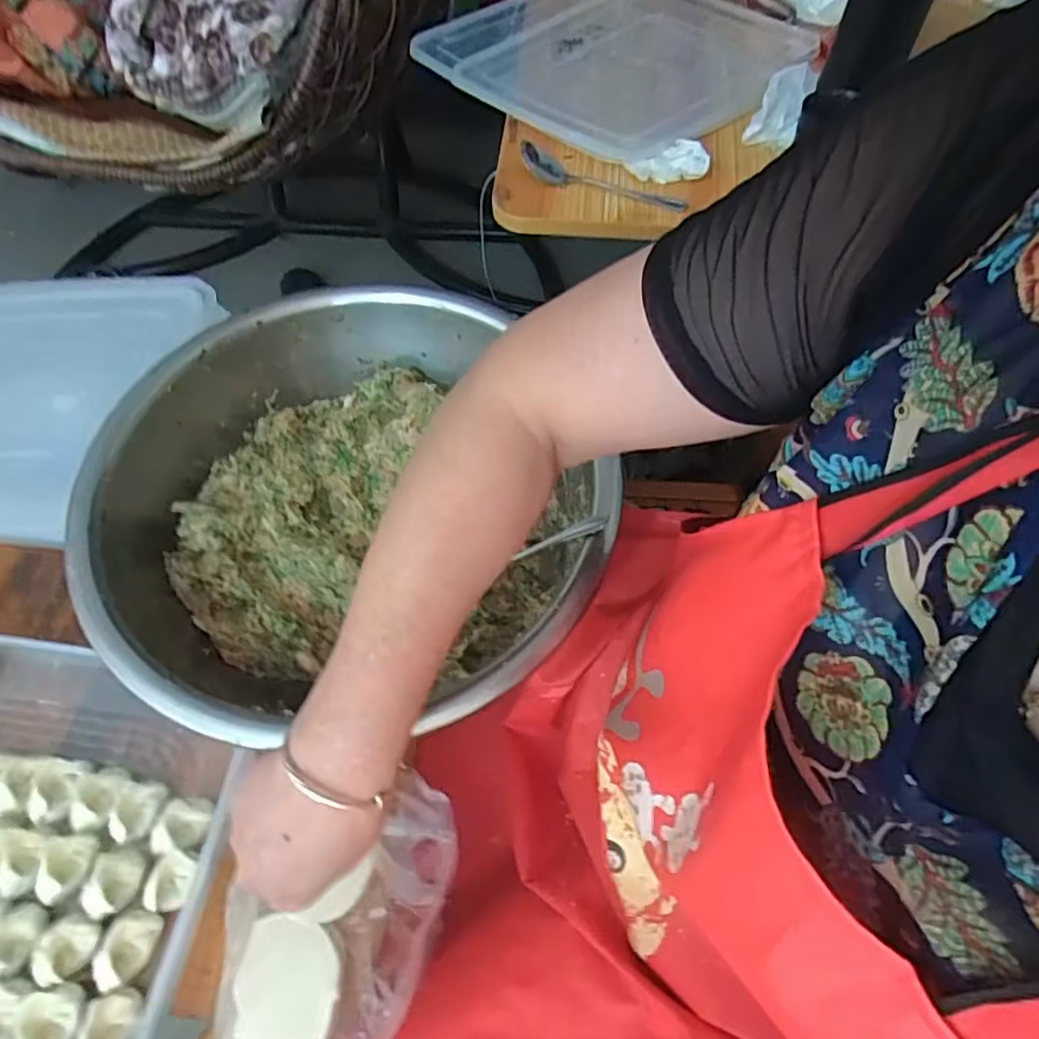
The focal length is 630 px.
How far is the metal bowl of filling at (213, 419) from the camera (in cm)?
50.8
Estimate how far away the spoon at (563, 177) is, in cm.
56.1
